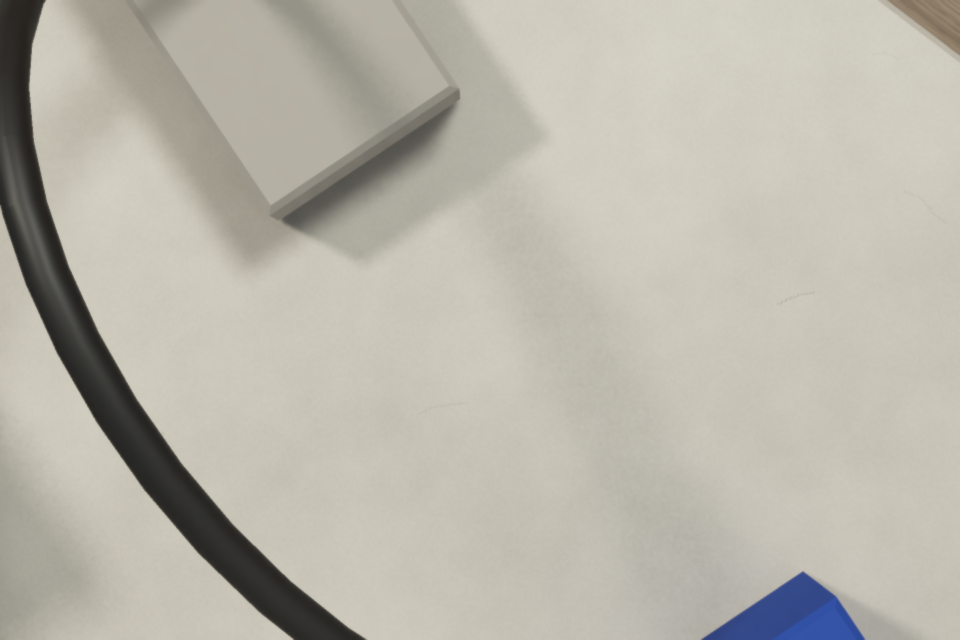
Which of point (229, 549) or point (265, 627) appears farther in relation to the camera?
point (265, 627)

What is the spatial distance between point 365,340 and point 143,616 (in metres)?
0.101

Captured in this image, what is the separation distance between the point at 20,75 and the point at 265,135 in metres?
0.165

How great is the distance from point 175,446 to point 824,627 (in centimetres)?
19.7

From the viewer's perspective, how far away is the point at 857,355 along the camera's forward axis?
80.2 centimetres

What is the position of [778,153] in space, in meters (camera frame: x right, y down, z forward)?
(0.085, -0.047, 0.803)

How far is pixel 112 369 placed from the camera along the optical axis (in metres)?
0.591

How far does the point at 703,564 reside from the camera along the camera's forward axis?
2.632 ft

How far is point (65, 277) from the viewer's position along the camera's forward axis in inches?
23.19

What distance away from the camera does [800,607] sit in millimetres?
744

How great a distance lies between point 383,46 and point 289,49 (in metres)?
0.025

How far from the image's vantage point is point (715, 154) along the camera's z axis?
0.803 meters

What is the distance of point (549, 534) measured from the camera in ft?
2.632

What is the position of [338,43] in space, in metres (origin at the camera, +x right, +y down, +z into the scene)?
(-0.038, -0.075, 0.763)

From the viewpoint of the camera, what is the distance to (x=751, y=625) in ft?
2.517

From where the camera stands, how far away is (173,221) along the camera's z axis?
803 mm

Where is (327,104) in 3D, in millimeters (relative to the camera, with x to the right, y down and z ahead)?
(-41, -58, 763)

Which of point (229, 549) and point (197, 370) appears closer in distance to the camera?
point (229, 549)

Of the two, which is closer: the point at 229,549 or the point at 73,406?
the point at 229,549

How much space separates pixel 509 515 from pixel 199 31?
163 millimetres
